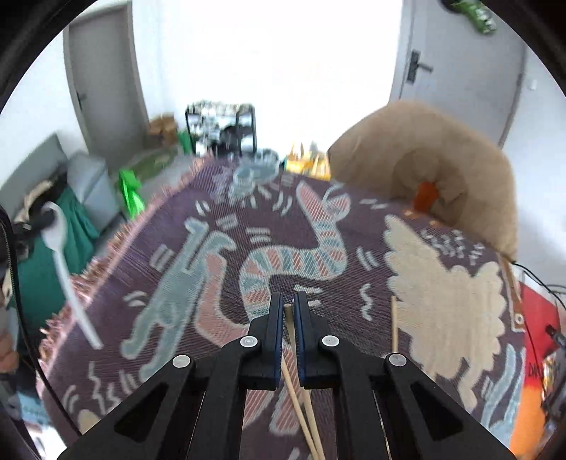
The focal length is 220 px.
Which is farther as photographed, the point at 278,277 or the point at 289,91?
the point at 289,91

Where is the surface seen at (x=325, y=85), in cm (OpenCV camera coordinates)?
(26.3, -107.2, 118.0)

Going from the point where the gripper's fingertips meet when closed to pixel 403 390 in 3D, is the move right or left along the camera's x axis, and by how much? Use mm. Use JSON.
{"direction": "right", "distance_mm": 37}

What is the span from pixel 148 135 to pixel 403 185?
8.762ft

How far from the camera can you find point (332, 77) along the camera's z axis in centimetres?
111.0

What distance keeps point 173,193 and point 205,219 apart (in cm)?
10.5

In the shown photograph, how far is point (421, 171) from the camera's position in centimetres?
44.4

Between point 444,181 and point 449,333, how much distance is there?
0.386 meters

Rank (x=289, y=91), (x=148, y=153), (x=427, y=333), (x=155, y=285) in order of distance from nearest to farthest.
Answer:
(x=427, y=333) < (x=155, y=285) < (x=289, y=91) < (x=148, y=153)

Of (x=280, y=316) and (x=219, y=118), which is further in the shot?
(x=219, y=118)

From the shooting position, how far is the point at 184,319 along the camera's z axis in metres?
0.217

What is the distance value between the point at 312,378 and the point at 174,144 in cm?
265.8

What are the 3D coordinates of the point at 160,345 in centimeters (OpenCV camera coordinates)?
(-14.1, 11.3, 19.5)

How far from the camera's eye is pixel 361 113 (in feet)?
4.031

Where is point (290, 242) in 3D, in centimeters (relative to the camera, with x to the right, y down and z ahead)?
(0.6, -0.2, 29.0)

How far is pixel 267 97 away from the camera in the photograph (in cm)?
141.2

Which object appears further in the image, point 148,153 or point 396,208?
point 148,153

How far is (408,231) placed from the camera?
0.310 metres

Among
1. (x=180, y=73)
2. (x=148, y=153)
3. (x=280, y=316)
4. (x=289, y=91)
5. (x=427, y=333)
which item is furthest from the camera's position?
(x=148, y=153)

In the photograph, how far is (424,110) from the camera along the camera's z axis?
0.395 metres

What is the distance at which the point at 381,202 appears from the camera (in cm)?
35.2

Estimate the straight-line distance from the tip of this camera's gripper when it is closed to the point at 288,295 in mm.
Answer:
116

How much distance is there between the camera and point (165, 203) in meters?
0.335

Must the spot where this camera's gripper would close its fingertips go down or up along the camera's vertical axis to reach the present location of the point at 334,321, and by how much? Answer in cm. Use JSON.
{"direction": "down", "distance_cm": 4.7}

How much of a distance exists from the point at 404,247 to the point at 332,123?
1410 millimetres

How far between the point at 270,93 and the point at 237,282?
1.639m

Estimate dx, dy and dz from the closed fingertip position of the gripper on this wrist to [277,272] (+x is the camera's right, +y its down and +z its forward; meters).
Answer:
(-0.011, -0.002, 0.131)
